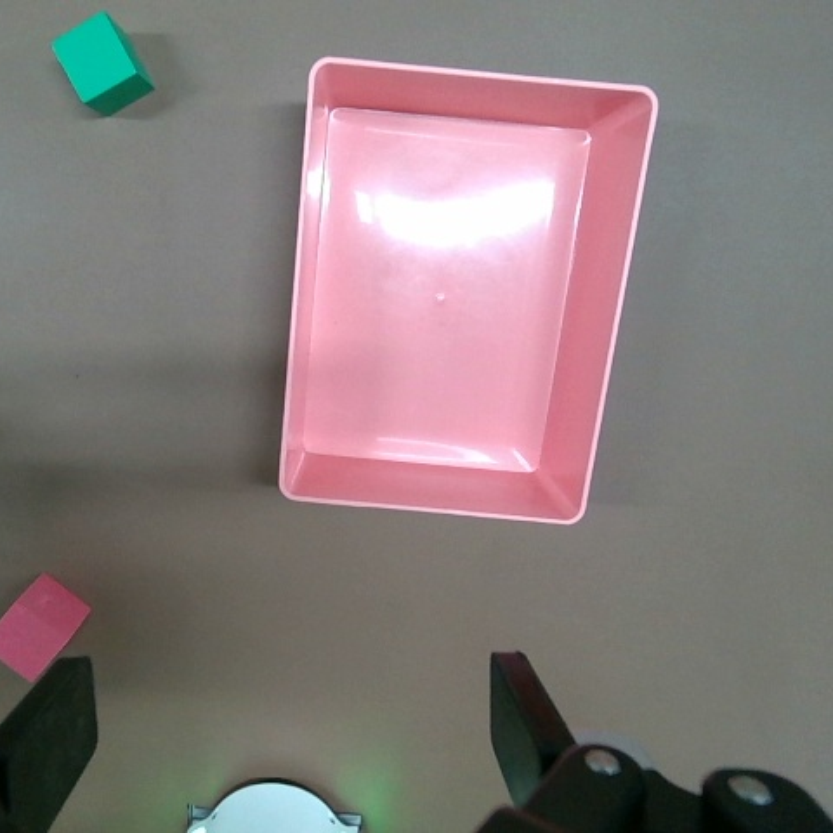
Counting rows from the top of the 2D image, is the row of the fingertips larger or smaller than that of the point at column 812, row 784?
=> smaller
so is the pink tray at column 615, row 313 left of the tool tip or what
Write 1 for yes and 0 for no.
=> 0
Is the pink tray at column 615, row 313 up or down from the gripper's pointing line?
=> up
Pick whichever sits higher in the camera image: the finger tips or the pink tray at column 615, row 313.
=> the pink tray at column 615, row 313
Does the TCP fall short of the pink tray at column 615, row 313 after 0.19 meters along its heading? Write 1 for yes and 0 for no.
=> 1
